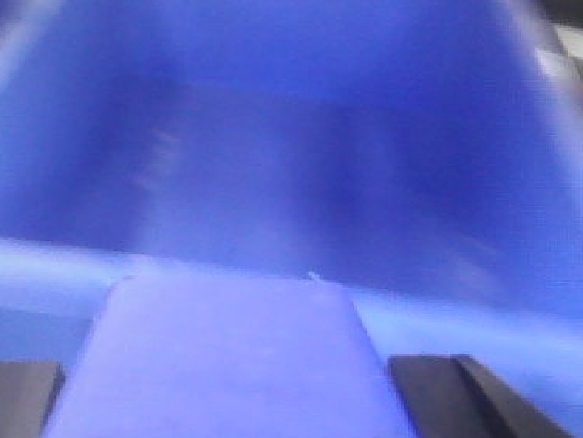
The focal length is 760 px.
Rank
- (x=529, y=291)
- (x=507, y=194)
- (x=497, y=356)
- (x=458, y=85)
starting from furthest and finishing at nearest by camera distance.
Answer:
(x=458, y=85) → (x=507, y=194) → (x=529, y=291) → (x=497, y=356)

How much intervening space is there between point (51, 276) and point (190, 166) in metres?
0.358

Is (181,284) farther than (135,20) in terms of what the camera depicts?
No

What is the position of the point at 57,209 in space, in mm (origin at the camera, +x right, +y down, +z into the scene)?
(-181, -7, 580)

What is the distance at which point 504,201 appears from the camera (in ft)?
1.752

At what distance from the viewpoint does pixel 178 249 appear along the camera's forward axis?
1.927 feet

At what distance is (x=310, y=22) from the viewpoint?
72.7cm

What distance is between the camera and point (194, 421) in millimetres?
80

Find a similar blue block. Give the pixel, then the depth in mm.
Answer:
(232,429), 79 mm

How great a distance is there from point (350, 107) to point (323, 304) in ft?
2.248

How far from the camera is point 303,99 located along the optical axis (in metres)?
0.776

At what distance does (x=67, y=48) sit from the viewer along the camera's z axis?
1.836 feet

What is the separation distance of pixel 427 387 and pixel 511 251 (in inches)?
16.69

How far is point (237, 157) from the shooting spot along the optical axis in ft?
2.277

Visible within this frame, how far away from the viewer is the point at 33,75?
49.5 centimetres

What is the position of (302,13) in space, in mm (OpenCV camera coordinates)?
(10, -194, 722)

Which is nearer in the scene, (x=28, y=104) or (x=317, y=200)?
(x=28, y=104)

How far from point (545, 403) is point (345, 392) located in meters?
0.272
